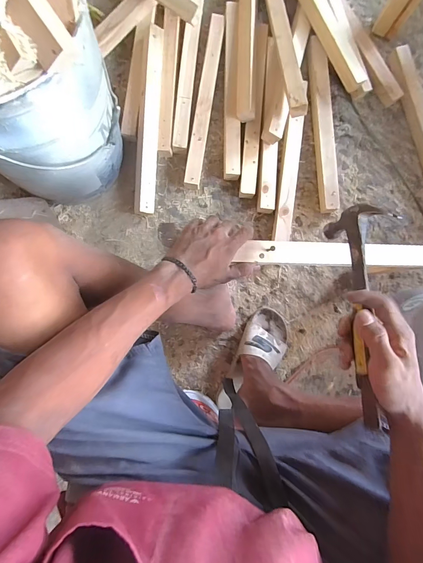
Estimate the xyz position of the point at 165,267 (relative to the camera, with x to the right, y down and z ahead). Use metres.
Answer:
(-0.060, -0.018, 0.398)

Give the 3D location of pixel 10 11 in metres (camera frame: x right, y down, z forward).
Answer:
(-0.213, -0.286, 0.320)

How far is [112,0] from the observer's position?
79.0 cm

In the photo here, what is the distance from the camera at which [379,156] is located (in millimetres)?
783

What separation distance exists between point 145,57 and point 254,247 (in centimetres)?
57.3

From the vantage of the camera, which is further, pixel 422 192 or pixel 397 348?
pixel 422 192

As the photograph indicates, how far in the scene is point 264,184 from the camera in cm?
71.5

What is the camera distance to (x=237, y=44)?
0.723 m

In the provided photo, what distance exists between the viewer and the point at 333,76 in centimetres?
76.3

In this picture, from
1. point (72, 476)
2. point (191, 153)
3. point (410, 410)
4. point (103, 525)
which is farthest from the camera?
point (191, 153)

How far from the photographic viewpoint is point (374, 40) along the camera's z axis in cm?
80.6

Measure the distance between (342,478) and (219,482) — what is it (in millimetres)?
155

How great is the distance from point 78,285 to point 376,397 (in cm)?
37.9

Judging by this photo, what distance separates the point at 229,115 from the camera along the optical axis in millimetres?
725

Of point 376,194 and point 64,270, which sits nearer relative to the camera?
point 64,270

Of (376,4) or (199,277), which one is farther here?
(376,4)

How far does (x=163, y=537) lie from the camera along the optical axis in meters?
0.241

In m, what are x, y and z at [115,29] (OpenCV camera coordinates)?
(-0.228, -0.598, 0.714)

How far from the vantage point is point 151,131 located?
705 millimetres

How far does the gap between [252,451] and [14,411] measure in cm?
30.7

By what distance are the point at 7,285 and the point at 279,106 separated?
66.5 centimetres

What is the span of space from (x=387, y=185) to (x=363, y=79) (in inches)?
10.14

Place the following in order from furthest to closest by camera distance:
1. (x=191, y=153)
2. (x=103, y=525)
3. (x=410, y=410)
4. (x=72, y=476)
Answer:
(x=191, y=153), (x=72, y=476), (x=410, y=410), (x=103, y=525)
